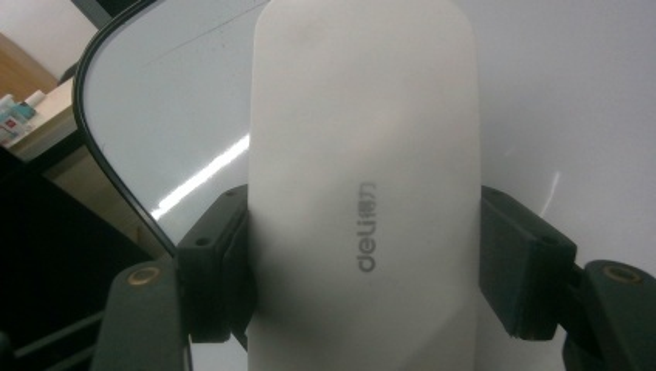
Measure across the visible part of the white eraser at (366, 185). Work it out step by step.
True size ≈ 5.9 cm
Endpoints: (249, 184), (478, 186)
Apparent size = sqrt((478 - 249)^2 + (186 - 184)^2) = 229 px
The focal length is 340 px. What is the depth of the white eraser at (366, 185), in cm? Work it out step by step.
Distance from the camera = focal length * true size / apparent size = 340 * 5.9 / 229 = 8.8 cm
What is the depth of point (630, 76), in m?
0.124
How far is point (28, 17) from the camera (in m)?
3.195
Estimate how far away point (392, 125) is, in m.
0.087
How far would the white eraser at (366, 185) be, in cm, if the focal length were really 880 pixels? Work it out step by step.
Distance from the camera = focal length * true size / apparent size = 880 * 5.9 / 229 = 22.7 cm
